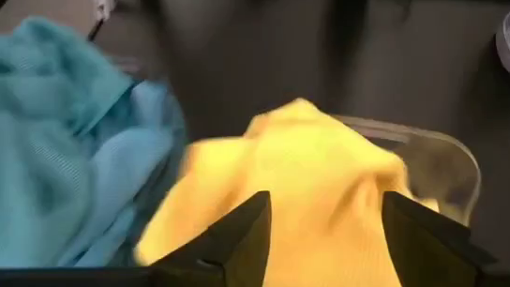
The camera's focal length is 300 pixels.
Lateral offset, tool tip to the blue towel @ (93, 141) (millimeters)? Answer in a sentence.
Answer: The lateral offset of the blue towel @ (93, 141) from the gripper fingertips is 167 mm left.
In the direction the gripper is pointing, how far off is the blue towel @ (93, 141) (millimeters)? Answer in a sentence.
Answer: In the gripper's forward direction, the gap from the tips to the blue towel @ (93, 141) measures 121 mm.
